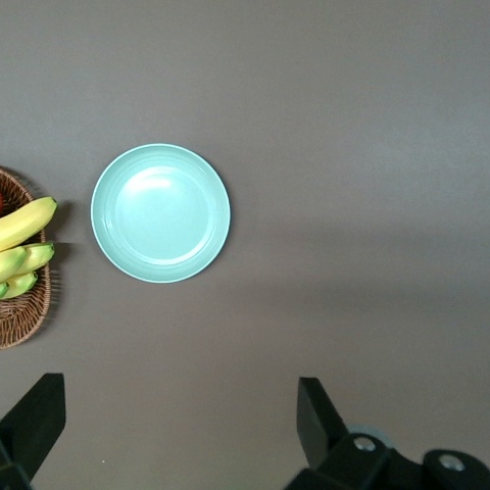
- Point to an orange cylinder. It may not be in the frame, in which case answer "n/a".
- n/a
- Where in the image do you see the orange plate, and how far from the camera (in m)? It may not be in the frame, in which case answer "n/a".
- n/a
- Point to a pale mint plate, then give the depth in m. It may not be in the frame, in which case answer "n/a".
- <159, 213>, 0.582 metres
